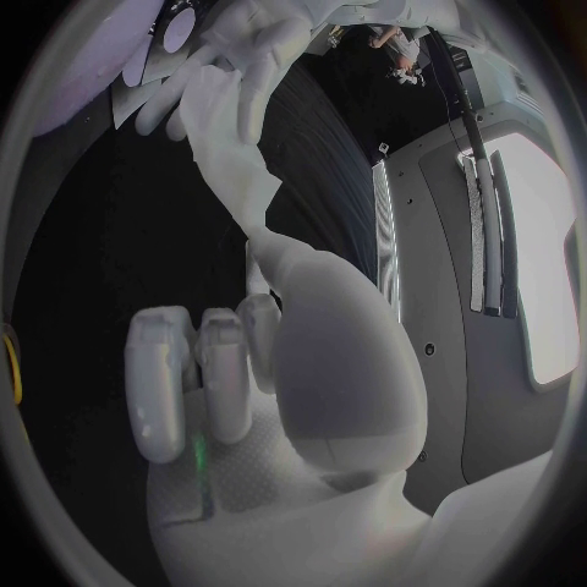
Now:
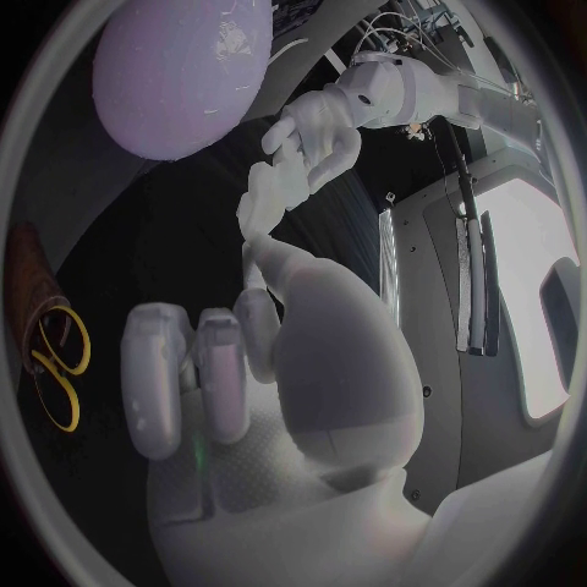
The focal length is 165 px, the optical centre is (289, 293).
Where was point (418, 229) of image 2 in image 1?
[415, 180]
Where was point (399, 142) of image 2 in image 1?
[390, 87]
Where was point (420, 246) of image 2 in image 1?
[417, 198]
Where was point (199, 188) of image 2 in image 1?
[164, 159]
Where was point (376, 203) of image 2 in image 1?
[368, 155]
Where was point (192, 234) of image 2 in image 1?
[159, 209]
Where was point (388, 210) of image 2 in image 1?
[381, 162]
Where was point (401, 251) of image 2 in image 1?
[397, 204]
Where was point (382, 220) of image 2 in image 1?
[375, 173]
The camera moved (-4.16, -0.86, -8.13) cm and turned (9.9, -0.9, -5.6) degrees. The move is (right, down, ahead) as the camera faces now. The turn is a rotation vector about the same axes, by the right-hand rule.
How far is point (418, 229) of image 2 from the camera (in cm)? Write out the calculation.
Match in image 1: (415, 180)
Lens distortion: too large to triangulate
Depth ≈ 179.4 cm
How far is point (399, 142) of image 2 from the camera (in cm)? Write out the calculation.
Match in image 1: (390, 87)
Lens distortion: too large to triangulate
Depth ≈ 170.1 cm
